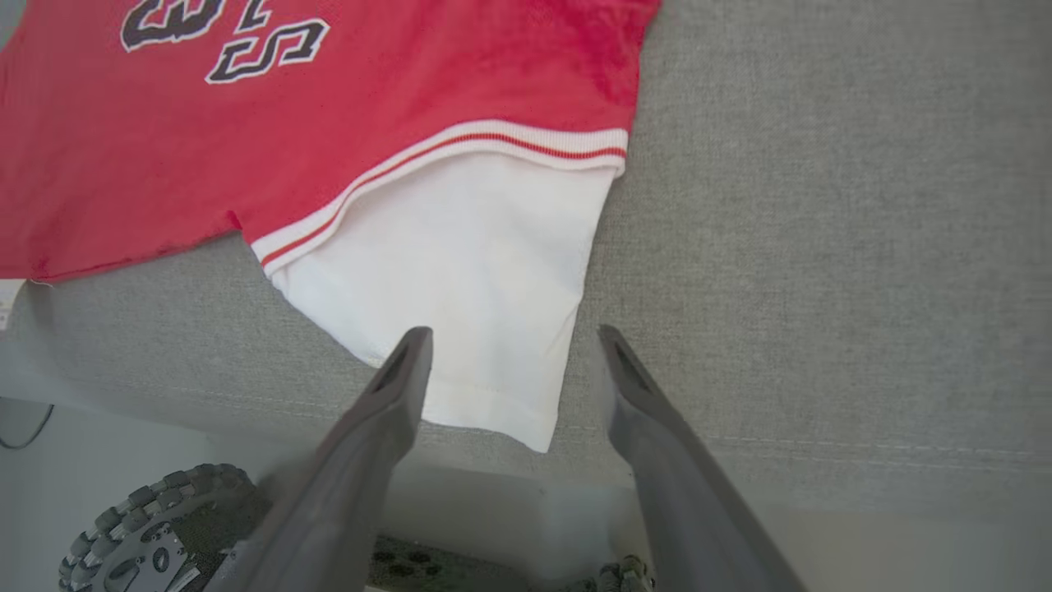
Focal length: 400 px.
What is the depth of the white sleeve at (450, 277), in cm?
16.6
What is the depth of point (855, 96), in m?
0.13
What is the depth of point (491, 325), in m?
0.16
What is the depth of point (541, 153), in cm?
14.3
